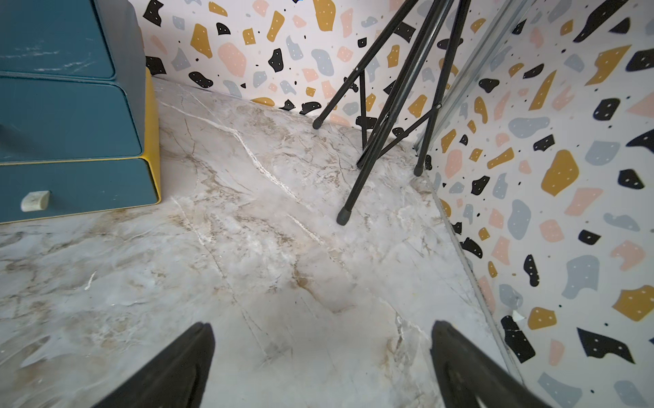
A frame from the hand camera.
**Question:** Could you tell me the side and height adjustment to line the gripper up with the drawer located at x=62, y=119? (in millimeters) Use signs: + is right and up.
**Answer:** (-216, 61)

**Question:** How far is it, along the gripper's heading, from the fingertips to the drawer located at x=62, y=119? (in millimeters)
**Answer:** 133

